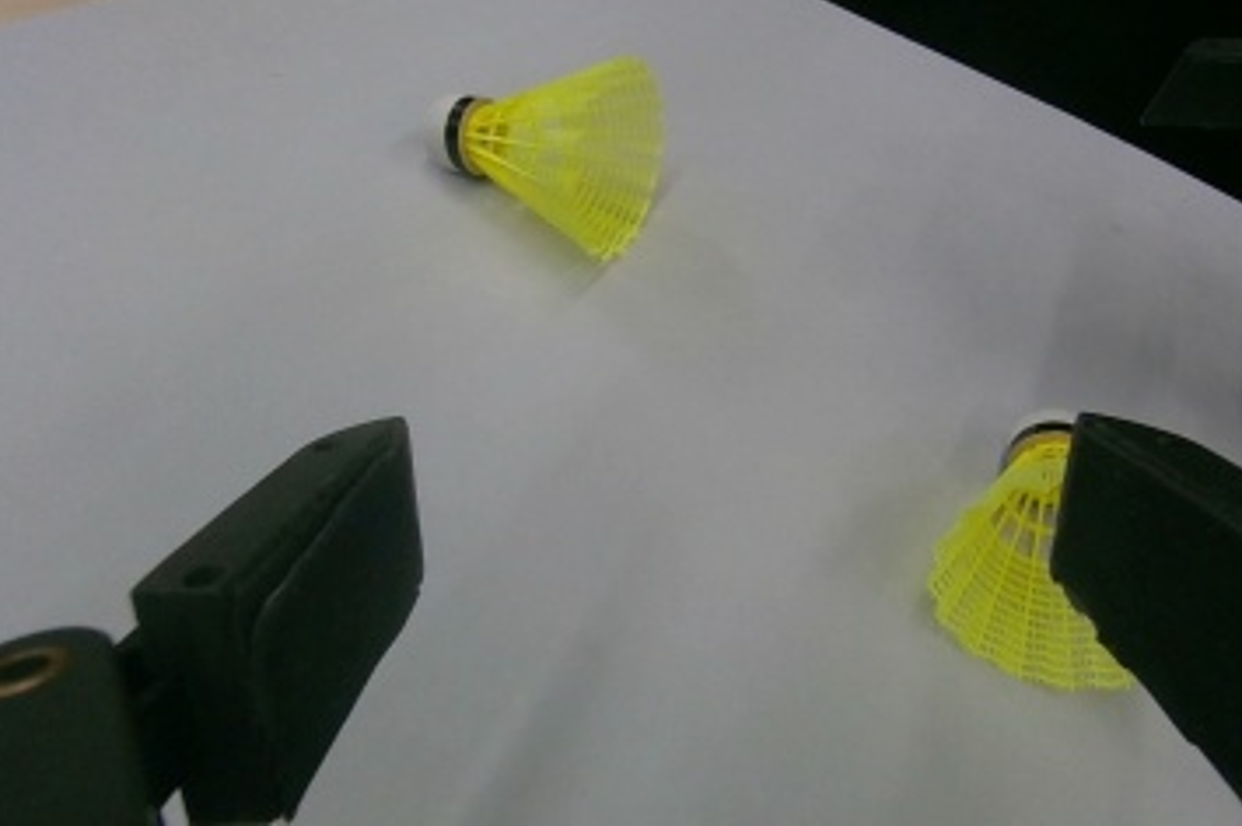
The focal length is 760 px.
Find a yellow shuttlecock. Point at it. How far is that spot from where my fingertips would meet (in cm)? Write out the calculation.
Where the fingertips would meet: at (727, 457), depth ≈ 11.4 cm
Yellow shuttlecock: at (561, 141), depth ≈ 22.8 cm
Forward = object depth − fingertip depth = 22.8 − 11.4 = 11.4 cm
Right of the fingertips ≈ -4.0 cm
Down from the fingertips ≈ -8.7 cm
Distance = √(forward² + right² + down²) = √(11.4² + (-4.0)² + (-8.7)²) = 14.9 cm
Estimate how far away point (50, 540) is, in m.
0.17
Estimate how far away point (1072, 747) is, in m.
0.20
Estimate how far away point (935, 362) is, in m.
0.27
